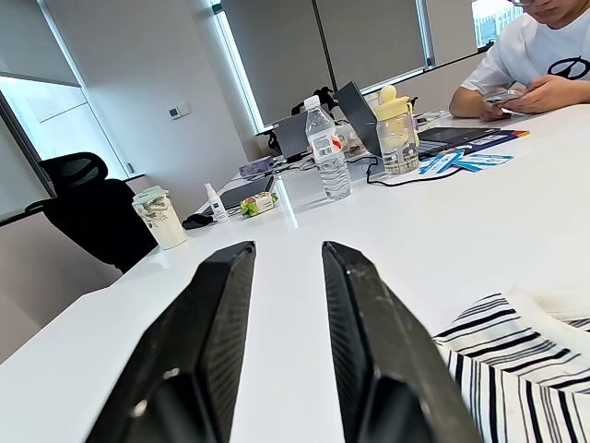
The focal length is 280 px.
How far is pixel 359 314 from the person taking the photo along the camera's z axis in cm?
6.0

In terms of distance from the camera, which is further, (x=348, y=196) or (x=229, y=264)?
(x=348, y=196)

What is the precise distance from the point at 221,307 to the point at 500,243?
33.0 cm

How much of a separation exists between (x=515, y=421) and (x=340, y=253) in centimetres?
15.8

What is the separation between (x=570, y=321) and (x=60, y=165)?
4.587ft

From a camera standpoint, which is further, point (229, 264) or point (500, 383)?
point (500, 383)

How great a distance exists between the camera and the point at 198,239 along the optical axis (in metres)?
0.727

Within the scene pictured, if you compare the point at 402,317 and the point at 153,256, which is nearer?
the point at 402,317

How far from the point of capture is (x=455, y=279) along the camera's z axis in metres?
0.269

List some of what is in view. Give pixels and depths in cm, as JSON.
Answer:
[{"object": "yellow-capped jar", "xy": [396, 134], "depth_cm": 61.1}, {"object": "cup", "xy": [159, 216], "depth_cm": 67.3}, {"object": "bottle", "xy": [328, 148], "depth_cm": 57.9}]

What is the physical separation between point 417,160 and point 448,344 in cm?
52.2

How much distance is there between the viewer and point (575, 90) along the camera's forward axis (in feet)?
2.204

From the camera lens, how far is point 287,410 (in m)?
0.207

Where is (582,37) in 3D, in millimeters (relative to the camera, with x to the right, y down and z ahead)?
(744, -519, 696)

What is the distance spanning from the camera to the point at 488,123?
79.9 cm

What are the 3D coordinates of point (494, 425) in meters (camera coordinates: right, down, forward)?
(0.108, 0.103, 0.152)

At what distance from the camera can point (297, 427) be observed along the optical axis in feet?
0.631

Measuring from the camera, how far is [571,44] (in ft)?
2.380
